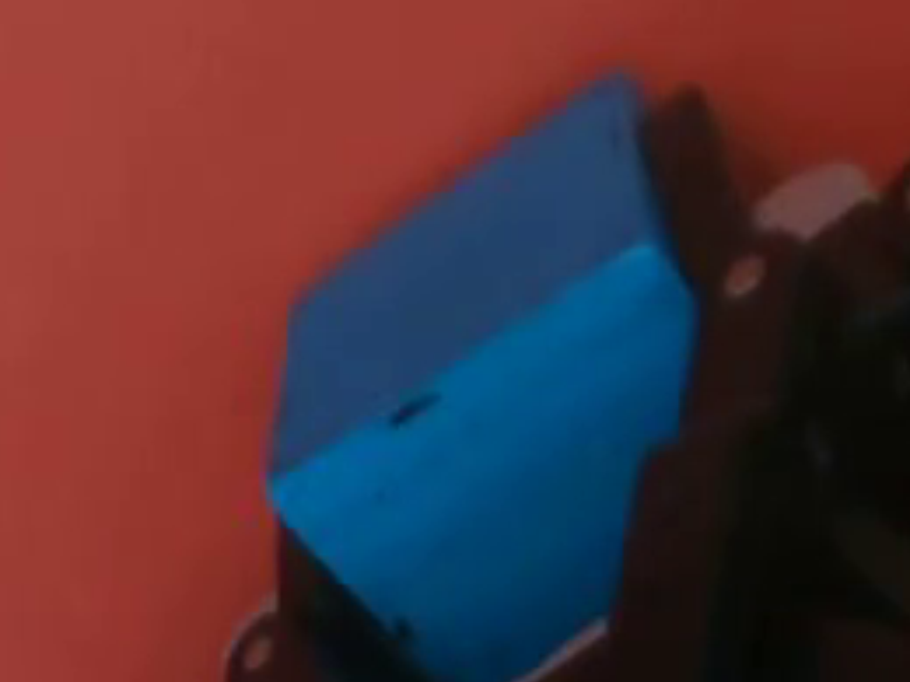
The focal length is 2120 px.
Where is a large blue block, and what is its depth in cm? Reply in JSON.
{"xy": [484, 372], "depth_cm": 22.0}
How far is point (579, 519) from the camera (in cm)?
22.6
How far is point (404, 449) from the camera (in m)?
0.225
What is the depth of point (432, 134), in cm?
26.4
